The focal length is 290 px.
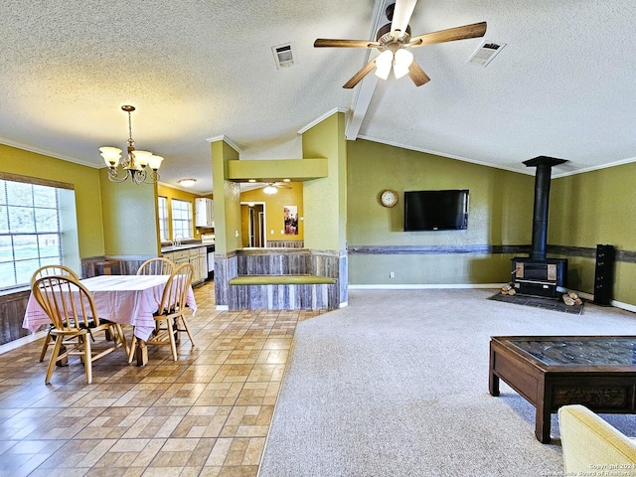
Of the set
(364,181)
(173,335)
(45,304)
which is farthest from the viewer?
(364,181)

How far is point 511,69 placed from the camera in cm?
290

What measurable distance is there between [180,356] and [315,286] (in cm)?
224

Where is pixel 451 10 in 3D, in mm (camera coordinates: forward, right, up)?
(2375, 1105, 1886)

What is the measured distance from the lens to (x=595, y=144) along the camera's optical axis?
13.5 ft

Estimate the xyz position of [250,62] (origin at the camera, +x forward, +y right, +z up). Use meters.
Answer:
(2.87, -0.67, 1.76)

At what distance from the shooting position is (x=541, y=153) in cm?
478

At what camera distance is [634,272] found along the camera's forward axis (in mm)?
4340

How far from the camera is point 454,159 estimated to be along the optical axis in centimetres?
593

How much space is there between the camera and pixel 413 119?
4594 mm

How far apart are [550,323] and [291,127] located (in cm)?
479

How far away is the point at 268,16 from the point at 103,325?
3.13 metres

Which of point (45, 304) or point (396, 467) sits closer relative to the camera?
point (396, 467)

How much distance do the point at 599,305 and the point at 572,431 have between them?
534cm

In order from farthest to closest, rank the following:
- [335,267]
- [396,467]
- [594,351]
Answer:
[335,267] > [594,351] > [396,467]

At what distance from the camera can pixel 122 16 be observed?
2010 mm

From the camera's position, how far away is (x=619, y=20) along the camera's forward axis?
2143 millimetres

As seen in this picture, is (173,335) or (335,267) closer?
(173,335)

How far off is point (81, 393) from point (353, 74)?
4.27m

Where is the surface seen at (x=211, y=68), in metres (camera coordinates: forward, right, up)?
(2.82, -1.05, 1.67)

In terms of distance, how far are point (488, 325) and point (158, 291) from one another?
4.08 meters

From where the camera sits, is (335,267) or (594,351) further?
(335,267)

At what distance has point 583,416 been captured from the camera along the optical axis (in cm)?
91
